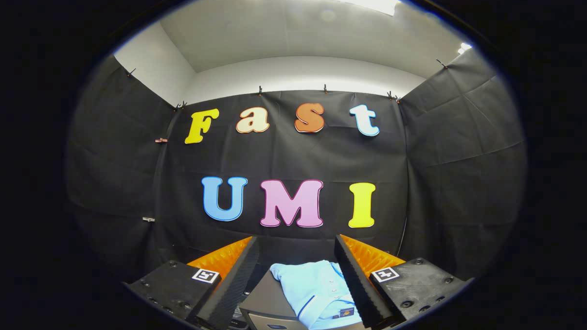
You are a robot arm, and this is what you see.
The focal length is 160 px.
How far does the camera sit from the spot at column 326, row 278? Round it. 34 centimeters
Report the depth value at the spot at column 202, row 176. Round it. 97 centimeters
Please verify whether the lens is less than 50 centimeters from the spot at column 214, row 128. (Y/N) N
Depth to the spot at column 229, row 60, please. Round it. 155 centimeters
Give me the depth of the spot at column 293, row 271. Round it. 40 centimeters
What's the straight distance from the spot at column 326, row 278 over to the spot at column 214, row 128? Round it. 124 centimeters
